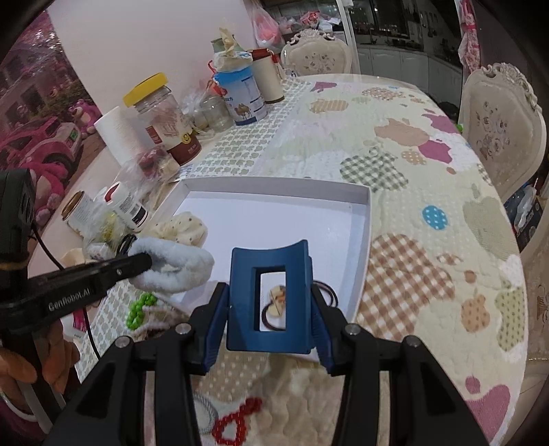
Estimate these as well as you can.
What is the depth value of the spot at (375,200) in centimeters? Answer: Roughly 26 centimetres
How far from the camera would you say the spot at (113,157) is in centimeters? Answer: Roughly 43 centimetres
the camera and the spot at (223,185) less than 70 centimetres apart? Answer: Yes
